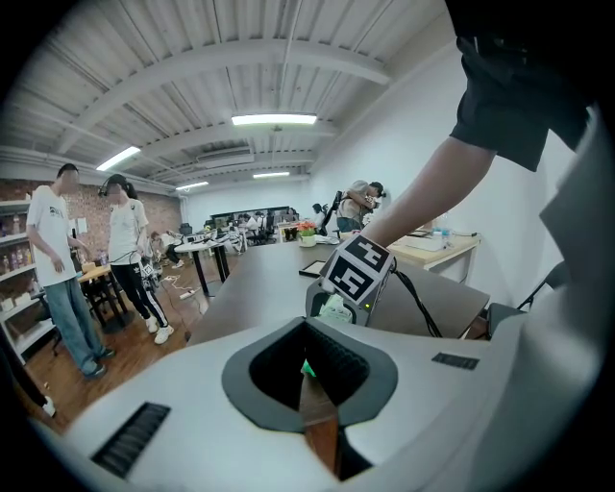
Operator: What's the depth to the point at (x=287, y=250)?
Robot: Approx. 38.8 in.
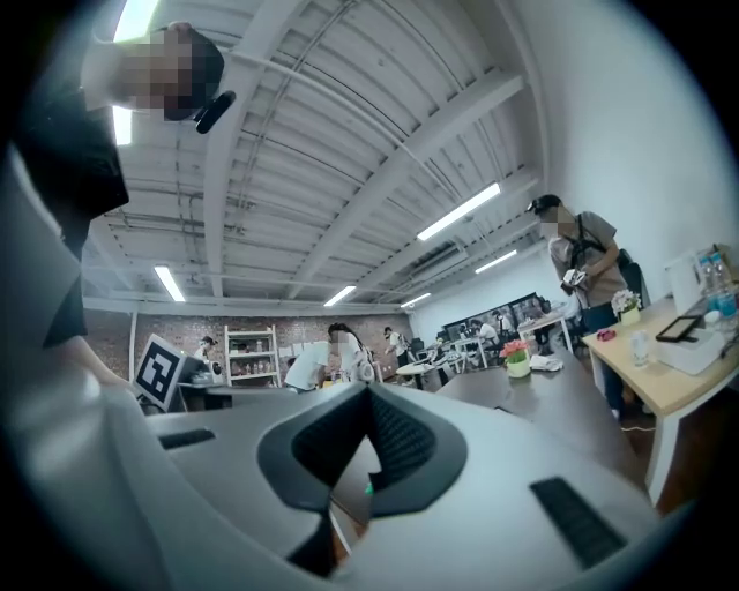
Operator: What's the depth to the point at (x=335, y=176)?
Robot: Approx. 70.0 in.
